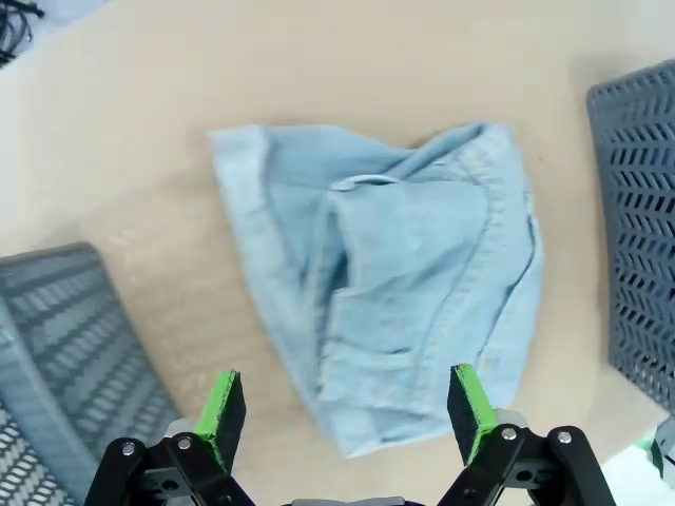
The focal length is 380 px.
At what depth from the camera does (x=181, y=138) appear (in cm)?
23.8

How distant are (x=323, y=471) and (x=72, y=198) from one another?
1.007 feet

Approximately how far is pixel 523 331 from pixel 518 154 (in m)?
0.121

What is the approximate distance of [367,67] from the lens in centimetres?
23.9

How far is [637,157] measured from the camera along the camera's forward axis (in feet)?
0.702

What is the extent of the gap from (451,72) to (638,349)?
0.937 ft

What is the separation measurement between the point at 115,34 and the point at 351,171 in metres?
0.209

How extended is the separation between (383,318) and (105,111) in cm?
24.4

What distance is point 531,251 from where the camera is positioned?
21.4 centimetres

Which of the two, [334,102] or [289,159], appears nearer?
[289,159]

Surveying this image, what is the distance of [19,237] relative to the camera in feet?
0.778

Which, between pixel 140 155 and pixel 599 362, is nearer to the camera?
pixel 140 155

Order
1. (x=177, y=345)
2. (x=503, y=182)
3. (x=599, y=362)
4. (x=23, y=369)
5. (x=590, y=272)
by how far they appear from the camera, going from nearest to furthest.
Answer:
(x=23, y=369) < (x=503, y=182) < (x=177, y=345) < (x=590, y=272) < (x=599, y=362)

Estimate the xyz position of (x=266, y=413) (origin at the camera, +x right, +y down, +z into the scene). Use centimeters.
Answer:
(-5.6, 12.6, 28.4)

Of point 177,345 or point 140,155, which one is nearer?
point 140,155

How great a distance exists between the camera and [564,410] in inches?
12.44

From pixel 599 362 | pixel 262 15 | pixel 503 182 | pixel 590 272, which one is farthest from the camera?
pixel 599 362

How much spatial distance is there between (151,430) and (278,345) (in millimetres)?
111

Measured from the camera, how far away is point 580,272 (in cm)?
28.5

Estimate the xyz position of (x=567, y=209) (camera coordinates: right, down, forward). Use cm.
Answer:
(19.1, -3.9, 27.3)

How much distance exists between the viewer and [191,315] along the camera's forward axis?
0.862ft

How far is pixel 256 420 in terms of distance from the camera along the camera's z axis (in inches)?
11.19

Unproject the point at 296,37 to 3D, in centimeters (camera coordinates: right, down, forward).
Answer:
(-2.7, -15.0, 23.1)
